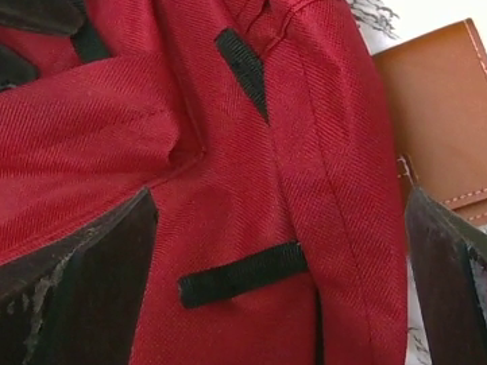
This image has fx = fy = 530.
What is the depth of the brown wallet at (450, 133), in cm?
21.0
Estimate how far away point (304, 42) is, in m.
0.18
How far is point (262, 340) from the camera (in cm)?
17.5
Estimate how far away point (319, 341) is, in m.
0.17
